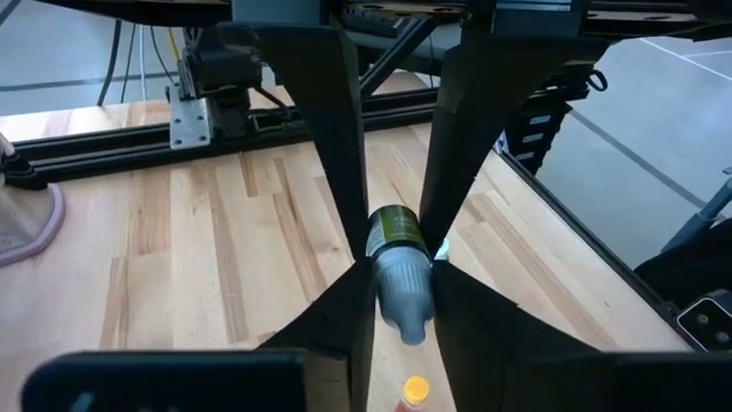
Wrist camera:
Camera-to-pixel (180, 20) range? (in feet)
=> From where the picture was taken, pixel (180, 20) is about 0.4 ft away.
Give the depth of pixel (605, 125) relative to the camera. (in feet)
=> From the lens, pixel (605, 125) is about 7.2 ft away.
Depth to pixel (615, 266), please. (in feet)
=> Seen from the camera, pixel (615, 266) lies at a depth of 1.3 ft.
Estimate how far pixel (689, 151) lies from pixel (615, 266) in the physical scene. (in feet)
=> Between pixel (615, 266) and pixel (689, 151), the distance is 7.4 ft.
